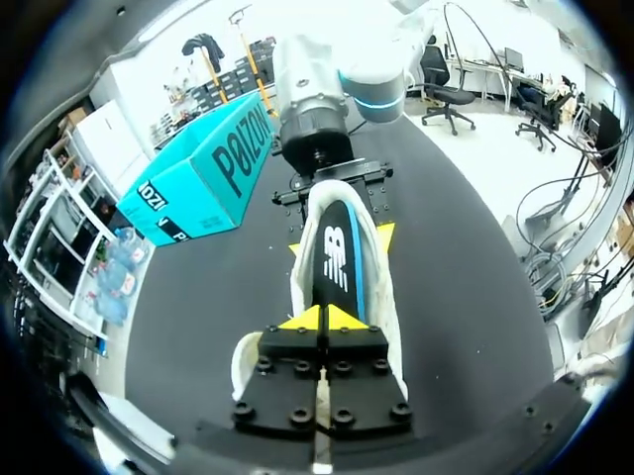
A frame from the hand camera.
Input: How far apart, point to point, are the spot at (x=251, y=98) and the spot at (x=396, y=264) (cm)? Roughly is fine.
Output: 52 centimetres
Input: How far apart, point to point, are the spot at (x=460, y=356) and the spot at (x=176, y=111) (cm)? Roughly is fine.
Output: 394 centimetres
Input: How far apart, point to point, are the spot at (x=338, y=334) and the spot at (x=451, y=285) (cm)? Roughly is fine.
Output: 19 centimetres
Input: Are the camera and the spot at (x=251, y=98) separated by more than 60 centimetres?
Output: no
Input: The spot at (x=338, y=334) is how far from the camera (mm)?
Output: 83 millimetres
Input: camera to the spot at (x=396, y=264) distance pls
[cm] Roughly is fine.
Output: 24 centimetres
